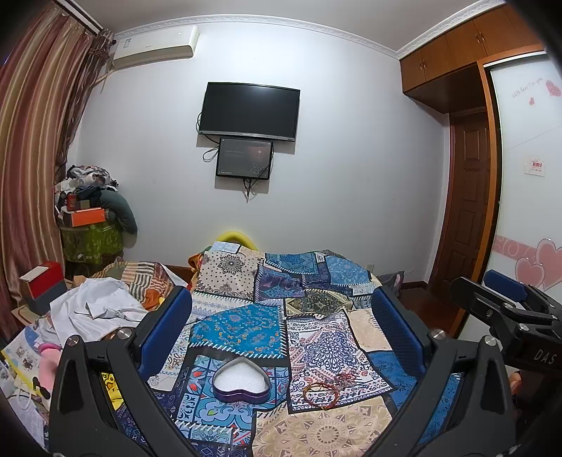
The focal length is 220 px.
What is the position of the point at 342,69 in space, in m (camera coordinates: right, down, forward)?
(0.551, -1.423, 1.524)

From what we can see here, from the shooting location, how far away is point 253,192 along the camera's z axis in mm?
1651

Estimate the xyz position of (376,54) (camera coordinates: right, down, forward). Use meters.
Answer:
(0.971, -1.764, 1.519)

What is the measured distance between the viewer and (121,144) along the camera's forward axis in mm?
1392

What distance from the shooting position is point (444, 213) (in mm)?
1873

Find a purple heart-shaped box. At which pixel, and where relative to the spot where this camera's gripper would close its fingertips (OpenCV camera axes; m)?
[241, 380], offset (-0.073, 0.239, 0.179)

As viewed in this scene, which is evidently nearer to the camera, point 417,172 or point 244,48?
point 244,48

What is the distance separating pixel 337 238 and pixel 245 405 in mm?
1663

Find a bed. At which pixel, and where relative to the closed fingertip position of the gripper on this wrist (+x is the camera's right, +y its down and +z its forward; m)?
(242, 274), offset (-0.151, 0.152, 0.686)

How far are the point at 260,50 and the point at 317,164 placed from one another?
115.7cm

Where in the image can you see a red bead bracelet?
(321,390)

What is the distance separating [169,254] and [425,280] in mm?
2707

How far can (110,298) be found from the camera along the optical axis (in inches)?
26.58

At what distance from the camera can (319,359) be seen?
35.6 centimetres

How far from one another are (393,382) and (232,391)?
0.892ft

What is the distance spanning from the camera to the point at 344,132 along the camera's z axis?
1645mm

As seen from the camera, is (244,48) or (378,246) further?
(378,246)

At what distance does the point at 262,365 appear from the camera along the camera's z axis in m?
0.380

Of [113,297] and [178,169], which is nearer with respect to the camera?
[113,297]

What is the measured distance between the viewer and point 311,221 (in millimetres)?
1762
